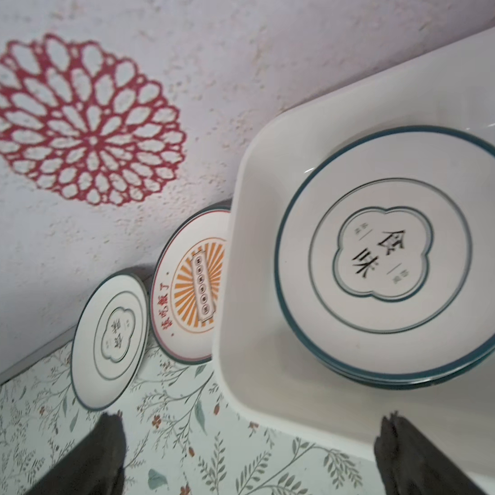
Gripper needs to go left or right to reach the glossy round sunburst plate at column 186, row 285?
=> left
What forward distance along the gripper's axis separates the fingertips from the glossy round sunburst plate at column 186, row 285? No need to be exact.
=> roughly 274 mm
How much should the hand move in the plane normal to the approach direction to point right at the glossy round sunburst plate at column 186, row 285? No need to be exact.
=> 87 mm to the left / 112 mm down
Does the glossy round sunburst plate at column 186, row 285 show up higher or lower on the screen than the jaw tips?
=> higher
